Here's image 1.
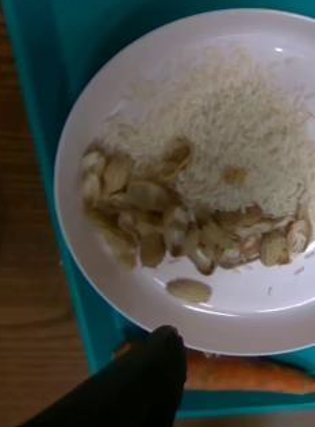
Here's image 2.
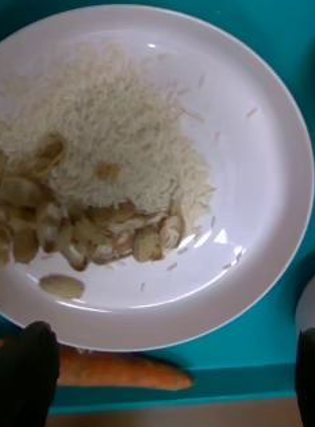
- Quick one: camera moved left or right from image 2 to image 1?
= left
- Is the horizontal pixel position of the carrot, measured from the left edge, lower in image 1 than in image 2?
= no
